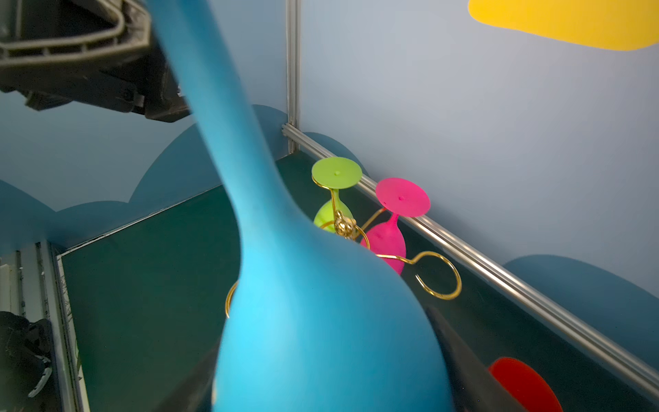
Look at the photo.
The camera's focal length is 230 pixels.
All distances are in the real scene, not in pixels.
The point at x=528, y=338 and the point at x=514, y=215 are 25.5 centimeters apart.
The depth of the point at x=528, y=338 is 50.6 centimeters.
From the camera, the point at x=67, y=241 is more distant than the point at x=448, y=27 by 14.3 centimeters.
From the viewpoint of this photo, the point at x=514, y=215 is 49.9 centimeters away.
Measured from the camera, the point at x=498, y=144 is 47.0 centimeters away.
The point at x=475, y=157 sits 50.9 centimeters from the camera.
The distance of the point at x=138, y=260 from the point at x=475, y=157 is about 80.5 centimeters.
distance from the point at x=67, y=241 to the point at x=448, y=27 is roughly 101.4 centimeters
